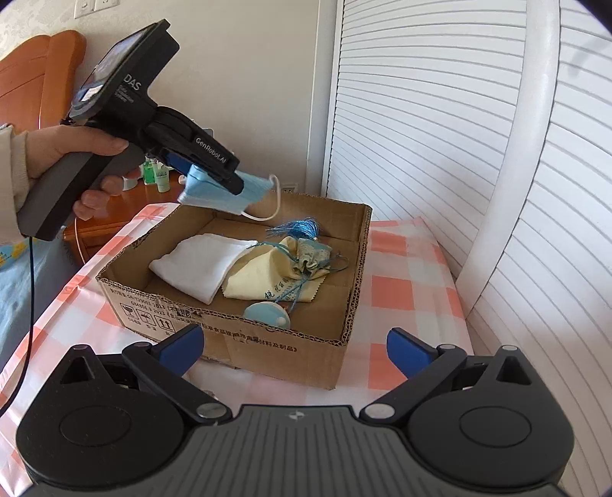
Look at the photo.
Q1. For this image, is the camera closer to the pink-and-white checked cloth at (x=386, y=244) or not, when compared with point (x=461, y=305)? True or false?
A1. False.

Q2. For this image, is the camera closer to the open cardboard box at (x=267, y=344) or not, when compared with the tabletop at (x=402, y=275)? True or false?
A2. True.

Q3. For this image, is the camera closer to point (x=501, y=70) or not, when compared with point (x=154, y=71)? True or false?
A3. False.

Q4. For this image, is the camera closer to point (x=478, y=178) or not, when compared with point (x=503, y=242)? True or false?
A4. False.

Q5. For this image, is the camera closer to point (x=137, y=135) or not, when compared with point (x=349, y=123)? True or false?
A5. True.

